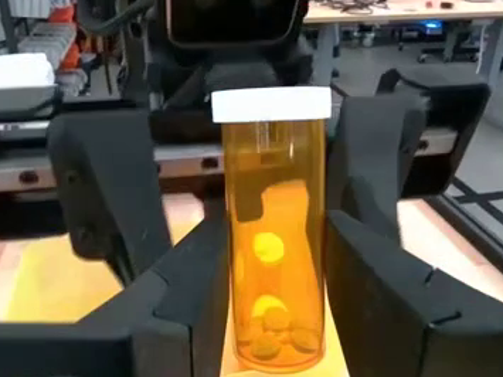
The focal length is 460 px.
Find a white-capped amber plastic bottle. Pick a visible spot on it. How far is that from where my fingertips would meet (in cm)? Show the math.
Where the fingertips would meet: pixel (273, 227), depth ≈ 10.9 cm
White-capped amber plastic bottle: pixel (272, 118), depth ≈ 9.4 cm
Ahead = object depth - fingertip depth = 9.4 - 10.9 = -1.5 cm
Right of the fingertips ≈ -0.2 cm
Down from the fingertips ≈ -2.5 cm
Straight-line distance = √(ahead² + right² + down²) = √((-1.5)² + (-0.2)² + (-2.5)²) = 2.9 cm
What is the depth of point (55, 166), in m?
0.135
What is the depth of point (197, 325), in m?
0.061
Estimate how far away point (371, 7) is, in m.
2.581
